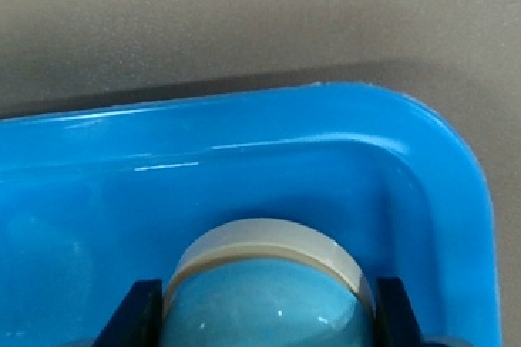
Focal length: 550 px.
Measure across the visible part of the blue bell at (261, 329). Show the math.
Actual size ≈ 5.3 cm
Opposite edges: (161, 329), (376, 329)
Size in pixels = 376 - 161 = 215 px
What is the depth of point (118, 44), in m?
0.171
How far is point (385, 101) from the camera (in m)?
0.131
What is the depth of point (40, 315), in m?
0.189
